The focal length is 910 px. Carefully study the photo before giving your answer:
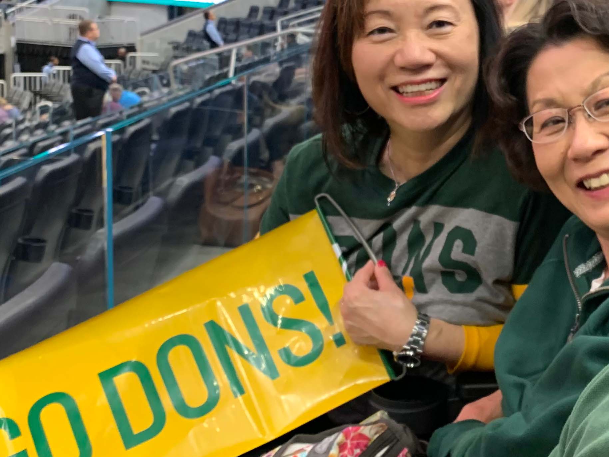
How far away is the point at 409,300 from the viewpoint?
153cm

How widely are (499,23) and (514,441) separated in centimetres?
74

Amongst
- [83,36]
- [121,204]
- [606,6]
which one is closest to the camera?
[606,6]

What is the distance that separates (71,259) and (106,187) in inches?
9.8

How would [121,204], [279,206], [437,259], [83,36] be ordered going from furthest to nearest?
[83,36], [121,204], [279,206], [437,259]

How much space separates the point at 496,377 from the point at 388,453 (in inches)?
7.9

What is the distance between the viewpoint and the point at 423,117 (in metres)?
1.48

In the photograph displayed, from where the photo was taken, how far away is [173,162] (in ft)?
11.4

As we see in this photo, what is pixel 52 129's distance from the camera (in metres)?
6.52

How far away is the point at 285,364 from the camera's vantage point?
160 centimetres

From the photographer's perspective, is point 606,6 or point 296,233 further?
point 296,233

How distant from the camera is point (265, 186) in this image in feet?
12.9

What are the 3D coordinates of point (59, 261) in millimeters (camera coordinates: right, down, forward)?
(-734, 98, 2716)

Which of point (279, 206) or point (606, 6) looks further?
point (279, 206)

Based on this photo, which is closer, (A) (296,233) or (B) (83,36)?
(A) (296,233)

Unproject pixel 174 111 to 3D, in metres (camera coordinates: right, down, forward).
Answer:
(-0.51, -0.46, 3.56)

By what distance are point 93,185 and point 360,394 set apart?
56.0 inches

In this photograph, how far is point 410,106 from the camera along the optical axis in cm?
149

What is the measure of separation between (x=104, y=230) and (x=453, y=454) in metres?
1.75

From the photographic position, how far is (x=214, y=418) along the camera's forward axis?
157 centimetres

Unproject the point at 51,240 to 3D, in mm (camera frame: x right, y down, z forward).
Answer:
(-759, 35, 2720)

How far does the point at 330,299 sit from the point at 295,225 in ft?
0.48

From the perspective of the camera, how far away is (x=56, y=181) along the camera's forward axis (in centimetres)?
264
